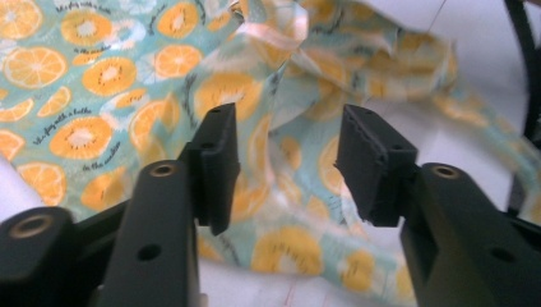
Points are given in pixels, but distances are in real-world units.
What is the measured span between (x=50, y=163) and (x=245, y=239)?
5.98 inches

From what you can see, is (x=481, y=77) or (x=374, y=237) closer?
(x=374, y=237)

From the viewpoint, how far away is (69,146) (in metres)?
0.214

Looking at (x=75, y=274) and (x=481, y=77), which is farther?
(x=481, y=77)

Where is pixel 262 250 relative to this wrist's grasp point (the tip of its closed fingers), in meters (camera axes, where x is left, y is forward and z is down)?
(0.010, 0.071, 0.067)

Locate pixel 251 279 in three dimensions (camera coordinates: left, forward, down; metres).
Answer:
(0.012, 0.179, 0.081)

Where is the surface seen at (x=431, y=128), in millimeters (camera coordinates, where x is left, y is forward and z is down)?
(-142, 243, -22)

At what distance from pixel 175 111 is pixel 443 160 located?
8.90 inches

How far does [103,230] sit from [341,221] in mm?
154

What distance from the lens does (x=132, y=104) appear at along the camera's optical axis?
0.795 ft

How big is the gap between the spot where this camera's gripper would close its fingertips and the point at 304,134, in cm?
12.0

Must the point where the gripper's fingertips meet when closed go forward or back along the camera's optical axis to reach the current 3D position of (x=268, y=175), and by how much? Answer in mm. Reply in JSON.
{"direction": "forward", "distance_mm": 94}

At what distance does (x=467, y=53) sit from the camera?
30.3 centimetres

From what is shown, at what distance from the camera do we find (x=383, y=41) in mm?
248

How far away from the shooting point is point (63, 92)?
244mm

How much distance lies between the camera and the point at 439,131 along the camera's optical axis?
242 mm

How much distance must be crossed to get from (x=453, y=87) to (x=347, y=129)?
211 millimetres

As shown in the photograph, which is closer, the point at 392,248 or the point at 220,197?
the point at 220,197

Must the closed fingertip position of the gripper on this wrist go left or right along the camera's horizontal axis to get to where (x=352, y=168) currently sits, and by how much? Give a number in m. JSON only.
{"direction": "right", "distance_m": 0.026}

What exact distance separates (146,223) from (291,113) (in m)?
0.183

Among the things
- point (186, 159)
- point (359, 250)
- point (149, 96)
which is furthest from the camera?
point (149, 96)

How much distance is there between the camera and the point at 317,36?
0.789 feet

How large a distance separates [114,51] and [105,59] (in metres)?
0.013

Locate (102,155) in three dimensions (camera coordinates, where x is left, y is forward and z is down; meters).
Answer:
(0.131, 0.215, 0.001)

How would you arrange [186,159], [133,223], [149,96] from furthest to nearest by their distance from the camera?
[149,96]
[186,159]
[133,223]

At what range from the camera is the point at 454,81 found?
0.857 feet

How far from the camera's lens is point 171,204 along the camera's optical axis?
0.067 metres
